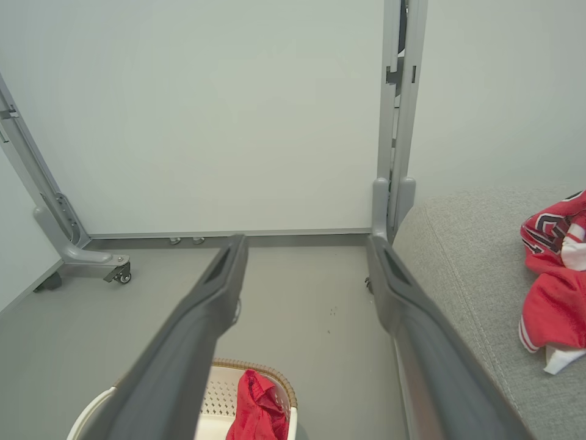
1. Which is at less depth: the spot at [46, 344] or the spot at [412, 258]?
The spot at [412, 258]
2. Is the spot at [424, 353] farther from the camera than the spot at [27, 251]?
No
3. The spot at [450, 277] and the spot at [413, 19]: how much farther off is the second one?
About 248 millimetres
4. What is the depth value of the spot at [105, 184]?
About 887 millimetres
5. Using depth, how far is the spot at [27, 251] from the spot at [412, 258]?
About 954 millimetres
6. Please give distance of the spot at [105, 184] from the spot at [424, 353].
About 1019 millimetres
